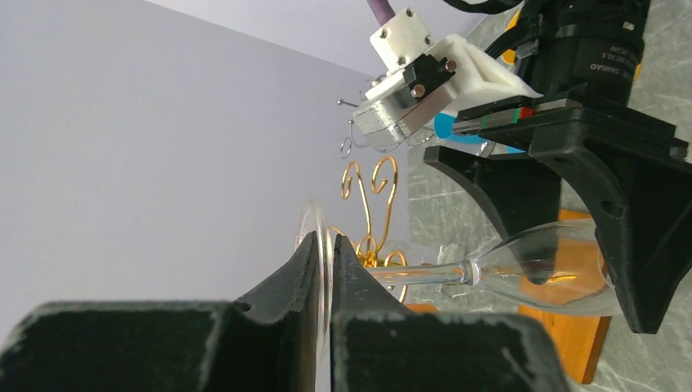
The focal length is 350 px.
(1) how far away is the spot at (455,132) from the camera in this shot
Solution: 215 mm
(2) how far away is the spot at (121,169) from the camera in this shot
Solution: 715 mm
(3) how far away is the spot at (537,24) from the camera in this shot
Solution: 180 mm
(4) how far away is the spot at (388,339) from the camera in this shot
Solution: 32 mm
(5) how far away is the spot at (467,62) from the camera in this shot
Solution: 157 mm
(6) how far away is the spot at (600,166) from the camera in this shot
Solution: 135 mm
